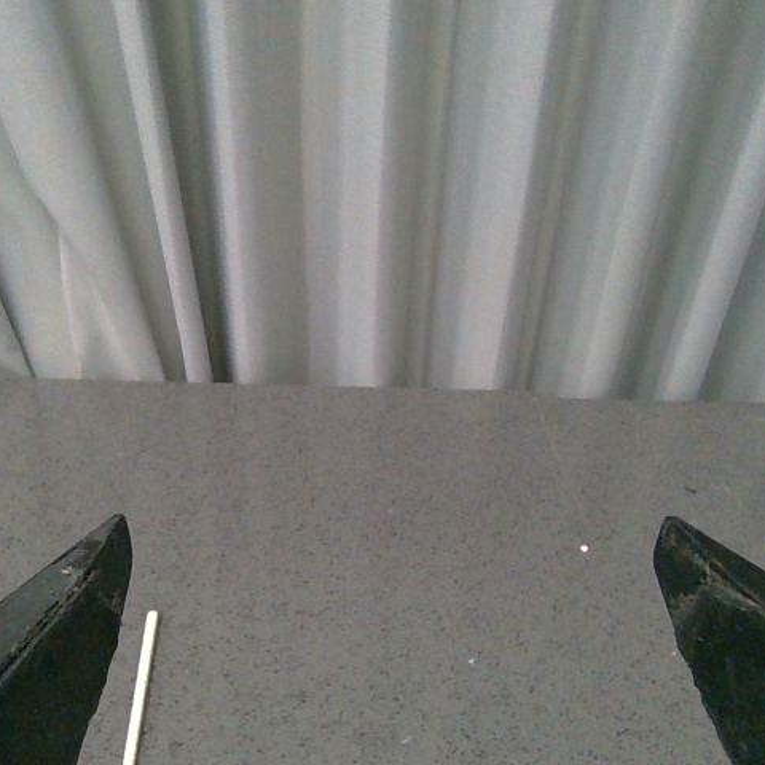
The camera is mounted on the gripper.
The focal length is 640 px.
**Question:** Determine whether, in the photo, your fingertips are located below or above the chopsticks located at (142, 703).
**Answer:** Above

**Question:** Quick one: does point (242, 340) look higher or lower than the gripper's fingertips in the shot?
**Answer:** Higher

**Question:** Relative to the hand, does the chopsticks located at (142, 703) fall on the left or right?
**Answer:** left

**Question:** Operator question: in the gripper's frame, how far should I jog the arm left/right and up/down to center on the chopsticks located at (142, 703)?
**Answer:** 120 mm left / 280 mm down

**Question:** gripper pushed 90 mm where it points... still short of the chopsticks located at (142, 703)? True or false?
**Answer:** True

